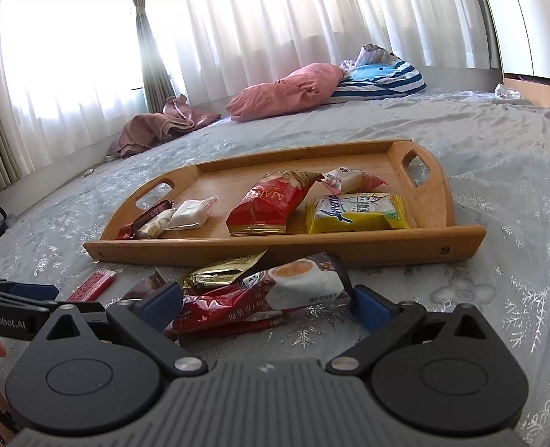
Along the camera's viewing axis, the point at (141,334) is 6.5 cm out.
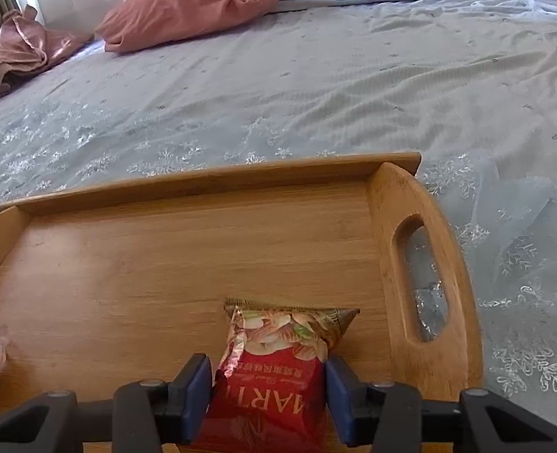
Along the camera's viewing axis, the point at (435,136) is 36.5 cm out.
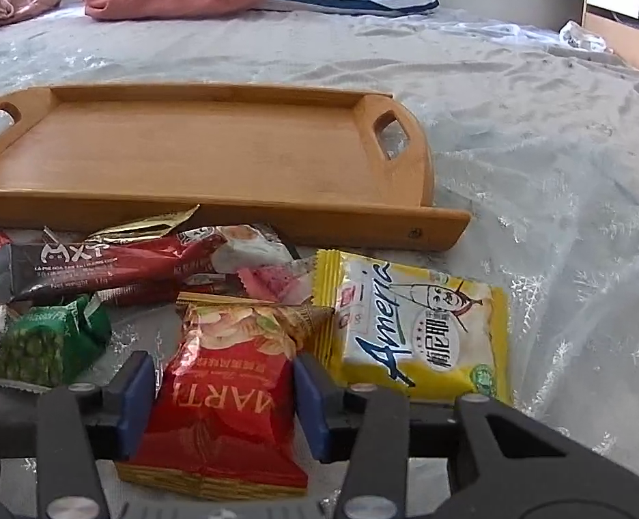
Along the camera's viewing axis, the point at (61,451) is 6.6 cm out.
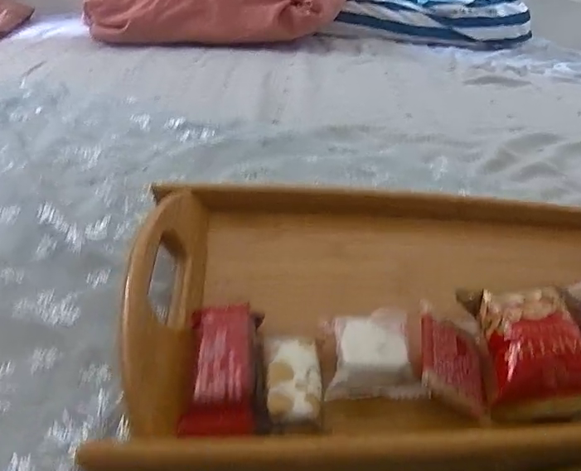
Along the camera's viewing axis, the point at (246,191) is 42.6 cm out.
